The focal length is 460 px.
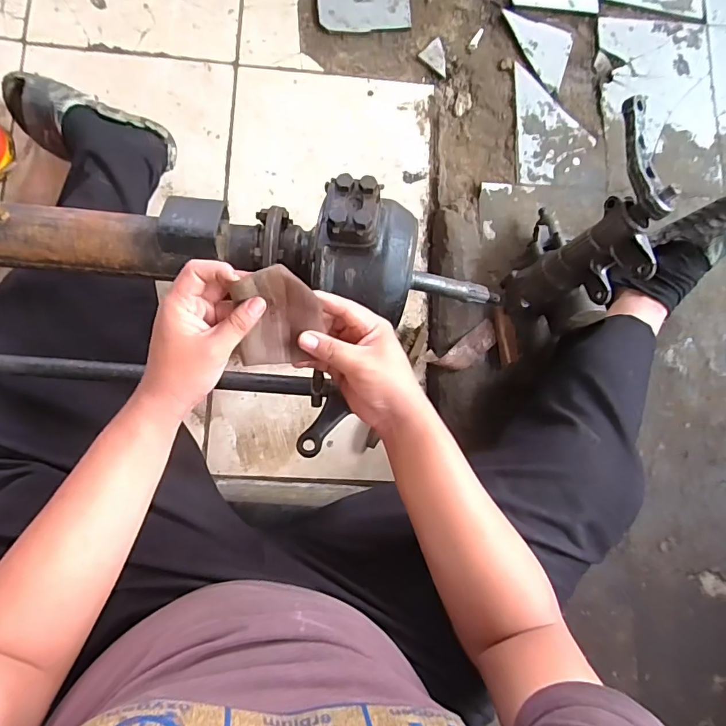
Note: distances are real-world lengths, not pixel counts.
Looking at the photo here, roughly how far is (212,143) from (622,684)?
4.014 feet

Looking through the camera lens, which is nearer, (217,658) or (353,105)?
(217,658)

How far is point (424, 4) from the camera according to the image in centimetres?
93.6

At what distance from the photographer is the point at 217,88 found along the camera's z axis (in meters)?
0.894

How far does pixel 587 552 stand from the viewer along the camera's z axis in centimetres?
52.3

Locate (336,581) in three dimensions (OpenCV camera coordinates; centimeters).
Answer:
(-2.8, 23.1, 48.4)

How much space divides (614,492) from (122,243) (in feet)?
2.117

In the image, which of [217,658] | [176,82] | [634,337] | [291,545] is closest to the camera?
[217,658]

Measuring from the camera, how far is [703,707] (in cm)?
78.9

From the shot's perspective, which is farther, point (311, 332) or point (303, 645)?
point (311, 332)

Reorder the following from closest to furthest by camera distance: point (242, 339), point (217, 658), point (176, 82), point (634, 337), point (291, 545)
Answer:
point (217, 658), point (242, 339), point (291, 545), point (634, 337), point (176, 82)

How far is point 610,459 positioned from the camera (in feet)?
1.861

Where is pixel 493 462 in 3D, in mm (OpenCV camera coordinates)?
(171, 130, 598)

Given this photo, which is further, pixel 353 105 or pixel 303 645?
pixel 353 105

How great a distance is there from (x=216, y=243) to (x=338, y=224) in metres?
0.155

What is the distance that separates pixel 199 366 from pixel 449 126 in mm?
774

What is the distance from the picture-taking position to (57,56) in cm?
87.1

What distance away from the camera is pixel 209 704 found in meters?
0.294

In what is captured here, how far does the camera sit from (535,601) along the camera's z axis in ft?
1.398

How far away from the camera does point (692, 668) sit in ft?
2.638

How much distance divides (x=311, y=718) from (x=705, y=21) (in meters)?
1.376

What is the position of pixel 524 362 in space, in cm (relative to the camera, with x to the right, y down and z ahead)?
(30.0, -0.1, 84.9)

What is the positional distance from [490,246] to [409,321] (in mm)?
215
